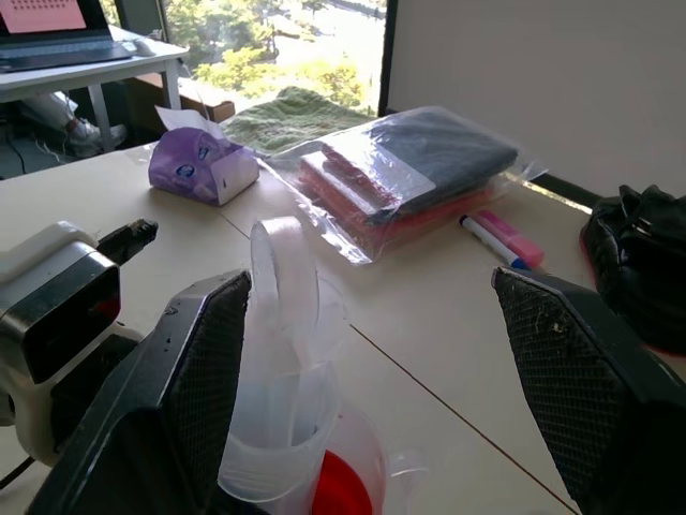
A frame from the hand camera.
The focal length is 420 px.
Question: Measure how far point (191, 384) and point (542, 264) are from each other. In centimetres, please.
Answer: 48.6

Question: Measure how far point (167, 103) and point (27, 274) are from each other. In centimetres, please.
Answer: 143.9

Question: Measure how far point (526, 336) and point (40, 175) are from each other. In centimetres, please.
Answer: 70.4

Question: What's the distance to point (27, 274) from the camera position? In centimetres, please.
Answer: 13.9

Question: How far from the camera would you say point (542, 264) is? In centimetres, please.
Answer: 47.9

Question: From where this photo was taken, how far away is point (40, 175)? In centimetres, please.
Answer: 60.1

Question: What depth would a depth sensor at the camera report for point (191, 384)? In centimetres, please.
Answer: 6.5

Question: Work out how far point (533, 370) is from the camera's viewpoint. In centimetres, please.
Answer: 8.2

